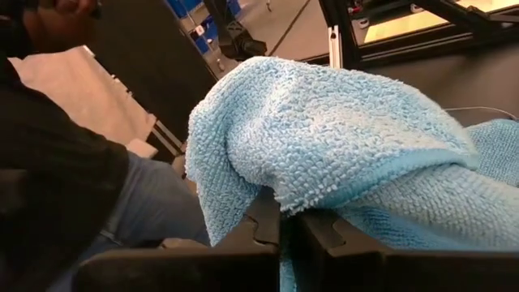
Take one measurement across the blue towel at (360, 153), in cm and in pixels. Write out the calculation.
Real span ≈ 10.3 cm
Edges: (187, 149), (478, 156)
Span in pixels = √((478 - 187)² + (156 - 149)²) = 291 px
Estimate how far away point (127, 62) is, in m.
2.149
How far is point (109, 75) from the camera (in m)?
2.058
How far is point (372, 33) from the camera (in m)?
0.620
